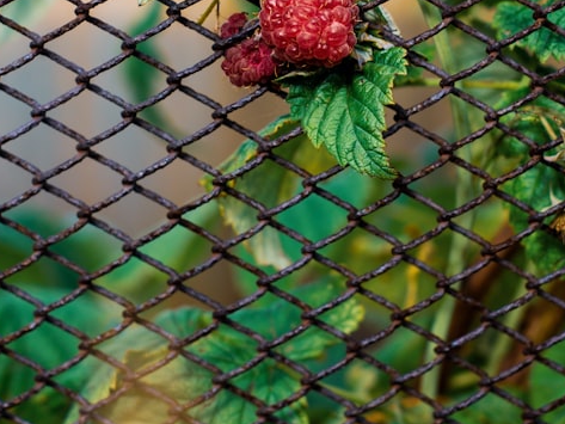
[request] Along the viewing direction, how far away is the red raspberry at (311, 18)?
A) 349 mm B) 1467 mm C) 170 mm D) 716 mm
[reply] A)
